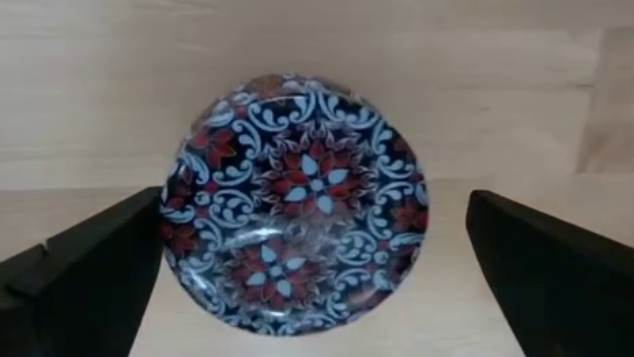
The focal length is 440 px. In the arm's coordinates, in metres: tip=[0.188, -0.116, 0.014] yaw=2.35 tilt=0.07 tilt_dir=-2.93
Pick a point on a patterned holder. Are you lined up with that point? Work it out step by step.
Patterned holder: at (294, 202)
Spot straight below the gripper: (323, 211)
Gap right in the image: about -0.008 m
Gap up in the image: about 0.009 m
Image right, in the arm's axes = (cos(yaw), sin(yaw)) = (cos(2.35), sin(2.35)) = (-0.703, 0.711)
Image up, in the arm's axes = (-sin(yaw), cos(yaw)) = (-0.711, -0.703)
Move = gap right * image right + gap up * image up = -0.008 * (-0.703, 0.711) + 0.009 * (-0.711, -0.703) = (-0.001, -0.012) m
Goal = tip + move = (0.188, -0.116) + (-0.001, -0.012) = (0.187, -0.128) m
Length of the move = sqrt((-0.001)^2 + (-0.012)^2) = 0.012 m
Lined up (within 0.02 m)? 0.012 < 0.02, so yes
